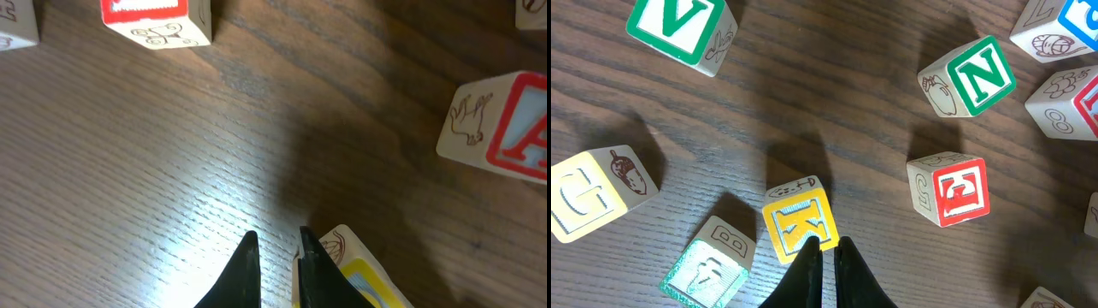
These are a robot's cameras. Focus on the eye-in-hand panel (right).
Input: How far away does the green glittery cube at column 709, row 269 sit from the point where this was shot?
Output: 12.5 cm.
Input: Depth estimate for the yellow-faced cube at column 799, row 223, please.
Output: 12.8 cm.
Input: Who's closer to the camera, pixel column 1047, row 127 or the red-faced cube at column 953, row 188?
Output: The red-faced cube at column 953, row 188.
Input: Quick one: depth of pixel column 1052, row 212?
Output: 18.4 cm.
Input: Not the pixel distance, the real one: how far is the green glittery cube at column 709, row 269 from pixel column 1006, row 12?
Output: 21.3 cm.
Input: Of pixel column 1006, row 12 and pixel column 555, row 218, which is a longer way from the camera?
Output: Pixel column 1006, row 12.
